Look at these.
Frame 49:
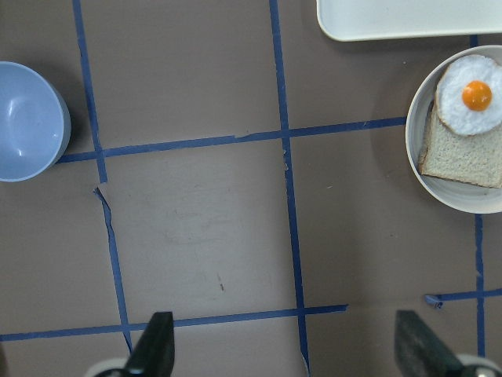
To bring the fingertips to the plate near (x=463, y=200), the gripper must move 25 centimetres to the right, 1 centimetre up and 30 centimetres forward.
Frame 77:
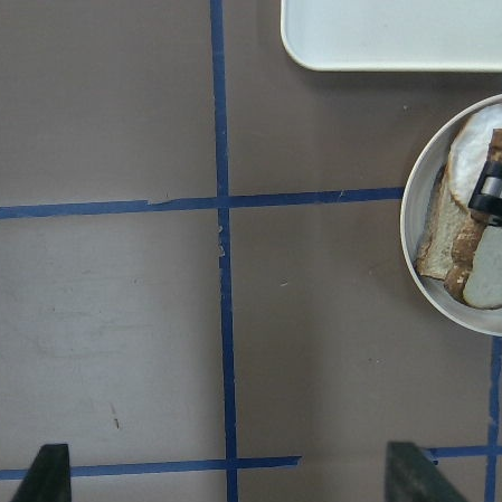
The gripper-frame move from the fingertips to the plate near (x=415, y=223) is 18 centimetres to the right, 7 centimetres up and 28 centimetres forward.
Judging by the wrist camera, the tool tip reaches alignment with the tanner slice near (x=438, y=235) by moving up.
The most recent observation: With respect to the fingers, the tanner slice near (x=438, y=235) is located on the right.
